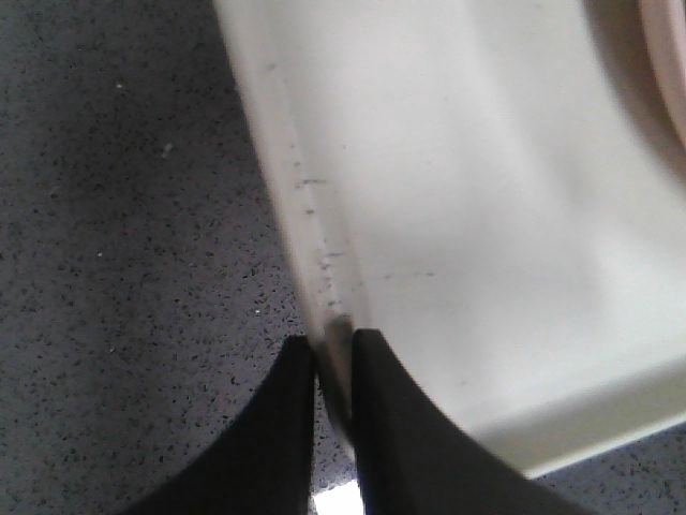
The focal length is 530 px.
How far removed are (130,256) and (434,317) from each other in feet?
0.563

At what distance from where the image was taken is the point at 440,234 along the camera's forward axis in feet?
0.453

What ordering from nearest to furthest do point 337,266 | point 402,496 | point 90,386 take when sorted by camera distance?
point 402,496 < point 337,266 < point 90,386

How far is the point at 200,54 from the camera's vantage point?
26.8 cm

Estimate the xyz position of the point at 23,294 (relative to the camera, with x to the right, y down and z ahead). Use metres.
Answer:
(-0.143, 0.029, 0.249)

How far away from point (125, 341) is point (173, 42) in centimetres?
14.9

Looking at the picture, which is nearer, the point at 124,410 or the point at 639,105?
the point at 639,105

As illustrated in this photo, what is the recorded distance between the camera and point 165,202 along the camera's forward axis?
260 millimetres

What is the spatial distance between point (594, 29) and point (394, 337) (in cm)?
10.1

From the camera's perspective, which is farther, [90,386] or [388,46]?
[90,386]

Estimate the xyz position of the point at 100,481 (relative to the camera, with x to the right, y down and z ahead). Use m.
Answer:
(-0.104, 0.112, 0.242)

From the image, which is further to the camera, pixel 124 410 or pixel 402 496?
pixel 124 410

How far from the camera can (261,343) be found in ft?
0.833

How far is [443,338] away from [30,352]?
201 millimetres

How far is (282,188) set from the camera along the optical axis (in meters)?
0.167

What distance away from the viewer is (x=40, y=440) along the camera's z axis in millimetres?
241

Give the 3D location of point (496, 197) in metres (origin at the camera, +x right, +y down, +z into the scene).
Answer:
(0.044, -0.009, 0.141)

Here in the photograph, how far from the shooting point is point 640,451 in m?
0.260

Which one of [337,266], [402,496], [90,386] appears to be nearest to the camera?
[402,496]

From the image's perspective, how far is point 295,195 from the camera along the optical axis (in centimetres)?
14.7

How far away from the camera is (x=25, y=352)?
245 millimetres

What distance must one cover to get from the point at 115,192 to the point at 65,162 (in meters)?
0.028
